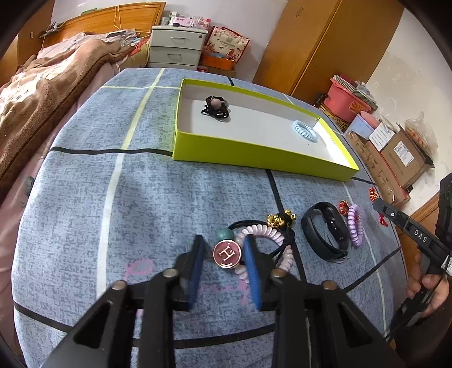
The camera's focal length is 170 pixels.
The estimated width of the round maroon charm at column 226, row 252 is 2 cm.
